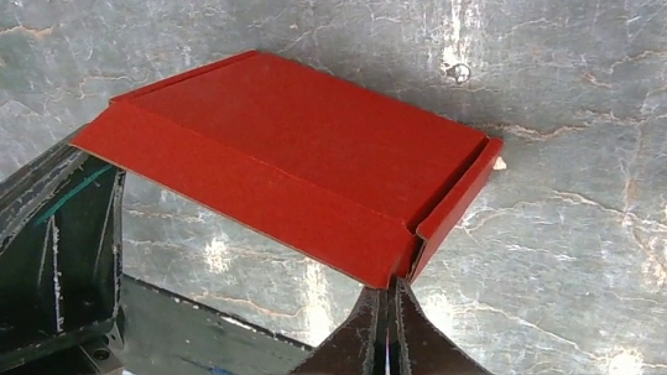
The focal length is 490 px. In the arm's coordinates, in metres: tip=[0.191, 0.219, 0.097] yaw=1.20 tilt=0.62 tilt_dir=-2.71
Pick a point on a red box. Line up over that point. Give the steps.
Red box: pixel (359, 178)
Where the gripper would land: (450, 219)
Gap right in the image: about -0.021 m
Gap up in the image: about 0.025 m
Image right, in the arm's axes = (cos(yaw), sin(yaw)) = (cos(1.20), sin(1.20)) = (0.362, 0.932)
Image up, in the arm's axes = (-sin(yaw), cos(yaw)) = (-0.932, 0.362)
Move = gap right * image right + gap up * image up = -0.021 * (0.362, 0.932) + 0.025 * (-0.932, 0.362) = (-0.031, -0.011) m
Target = tip + move = (0.191, 0.219) + (-0.031, -0.011) = (0.160, 0.208) m
Length of the move = sqrt((-0.031)^2 + (-0.011)^2) = 0.033 m
Lined up before the move (within 0.02 m)? 0.033 >= 0.02, so no
